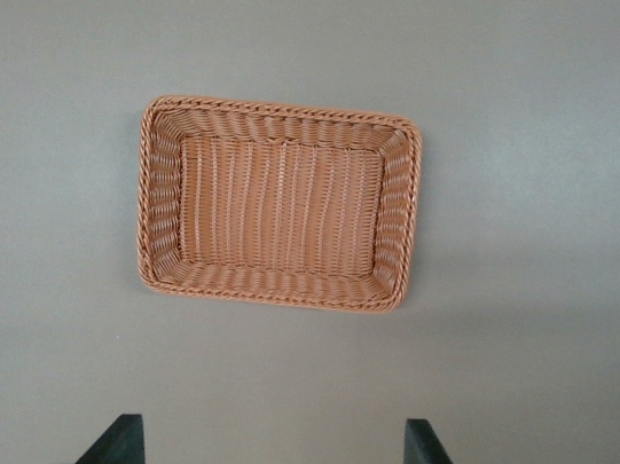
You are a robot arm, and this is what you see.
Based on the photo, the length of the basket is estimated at 0.343 m.
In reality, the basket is 0.243 m wide.
